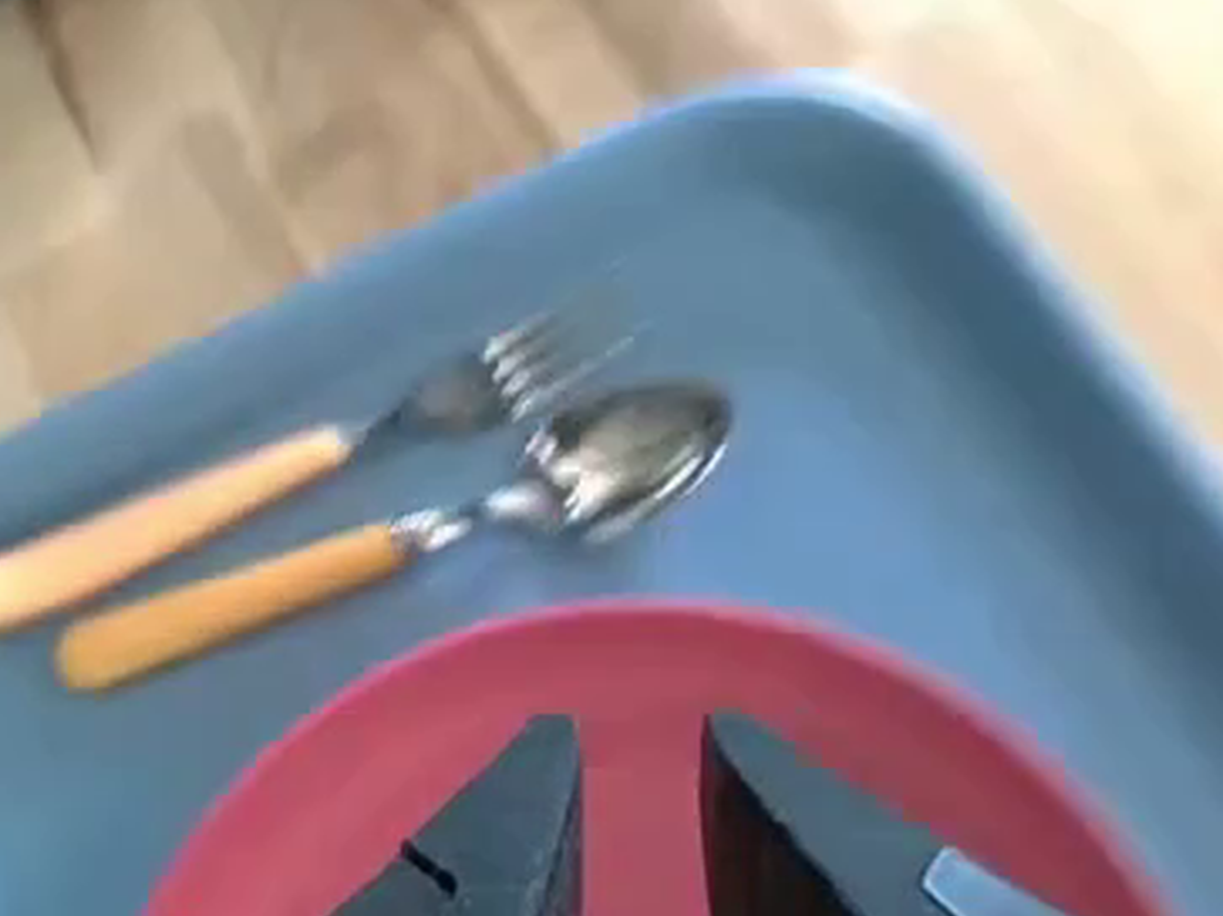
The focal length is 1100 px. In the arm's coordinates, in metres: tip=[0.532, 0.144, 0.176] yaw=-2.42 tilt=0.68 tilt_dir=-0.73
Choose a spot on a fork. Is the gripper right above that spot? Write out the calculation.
Fork: pixel (328, 449)
Spot straight below the gripper: (657, 852)
Gap right in the picture ≈ -0.089 m
Gap up in the picture ≈ 0.110 m
Picture right, in the arm's axes = (cos(yaw), sin(yaw)) = (cos(-2.42), sin(-2.42)) = (-0.751, -0.661)
Picture up, in the arm's axes = (-sin(yaw), cos(yaw)) = (0.661, -0.751)
Move = gap right × picture right + gap up × picture up = -0.089 × (-0.751, -0.661) + 0.110 × (0.661, -0.751) = (0.140, -0.024) m
New position = tip + move = (0.532, 0.144) + (0.140, -0.024) = (0.672, 0.120) m
Distance to move = √(0.140² + (-0.024)²) = 0.142 m
Lined up (within 0.02 m)? 0.142 ≥ 0.02, so no
